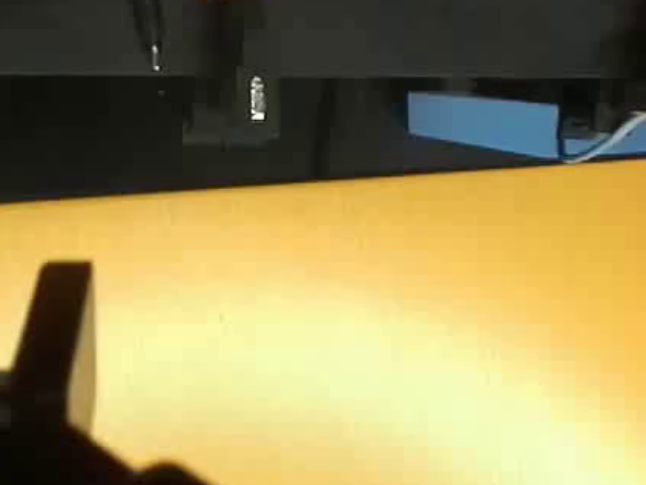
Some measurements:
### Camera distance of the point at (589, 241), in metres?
0.690 m

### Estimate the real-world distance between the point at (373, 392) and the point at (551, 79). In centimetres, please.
20.8 cm

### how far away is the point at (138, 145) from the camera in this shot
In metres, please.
1.627 m

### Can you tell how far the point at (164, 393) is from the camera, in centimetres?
63.0 cm

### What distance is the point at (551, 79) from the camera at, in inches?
26.3 in

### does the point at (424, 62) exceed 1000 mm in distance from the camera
No

